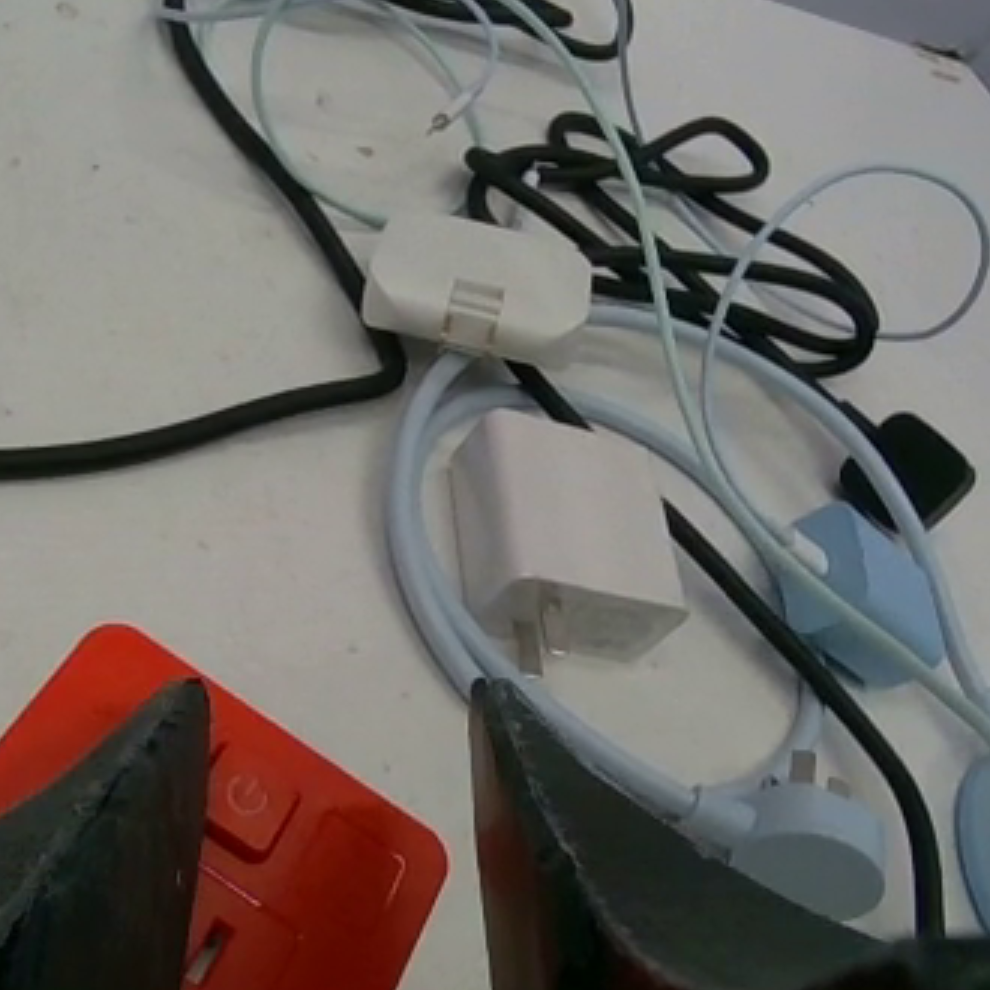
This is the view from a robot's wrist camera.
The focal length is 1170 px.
**Question:** If a person carried the white plug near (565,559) to the red cube adapter, would they be moving it farther from the camera or closer to the camera?
[A] farther
[B] closer
**Answer:** B

**Question:** To get to the white plug, does the red cube adapter need to travel up or down in the frame?
[A] down
[B] up
**Answer:** B

**Question:** Seen in the photo, is the white plug positioned left or right of the red cube adapter?
[A] right
[B] left
**Answer:** A

**Question:** Is the white plug wider than what fits between fingers that open to 3cm?
[A] Yes
[B] No
**Answer:** A

